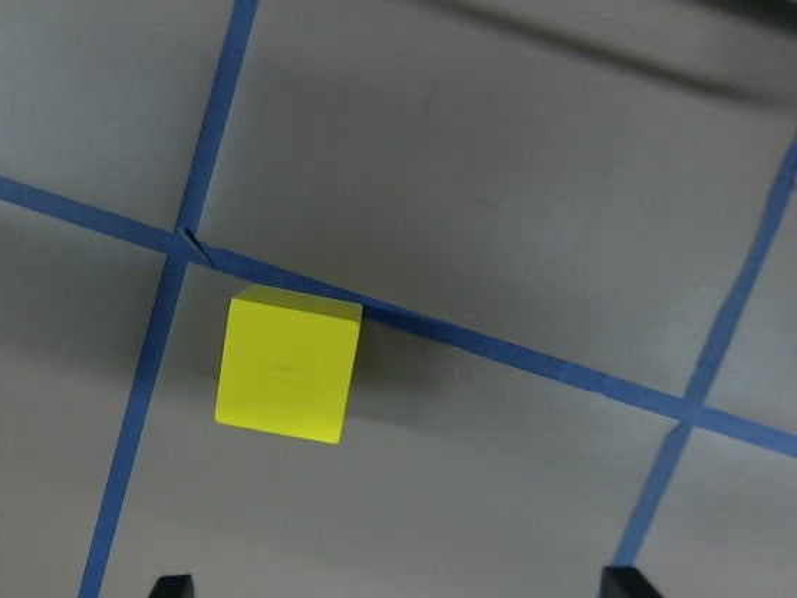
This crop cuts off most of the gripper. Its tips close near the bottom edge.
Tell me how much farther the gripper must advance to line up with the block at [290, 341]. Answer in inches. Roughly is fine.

3 inches

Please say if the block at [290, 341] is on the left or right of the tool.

Left

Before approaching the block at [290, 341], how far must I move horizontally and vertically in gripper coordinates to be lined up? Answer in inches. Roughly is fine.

Left: 1 inch and up: 2 inches

